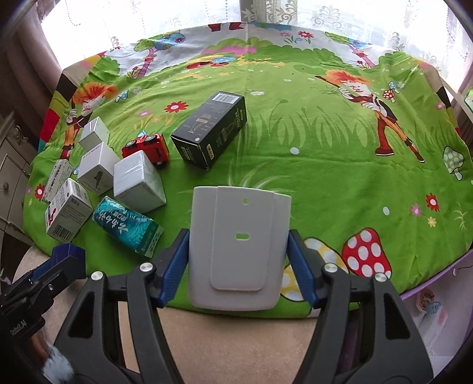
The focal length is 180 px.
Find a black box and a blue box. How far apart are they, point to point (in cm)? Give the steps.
Black box: at (210, 130), depth ≈ 15.8 cm
Blue box: at (126, 225), depth ≈ 12.9 cm
Offset across the image ≈ 10.8 cm
Depth offset = 15.8 - 12.9 = 2.9 cm
Total distance = sqrt(offset across the image^2 + depth offset^2) = sqrt(10.8^2 + 2.9^2) = 11.2 cm
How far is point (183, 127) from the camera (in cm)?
16.6
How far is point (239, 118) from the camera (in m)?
0.195
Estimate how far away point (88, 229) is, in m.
0.155
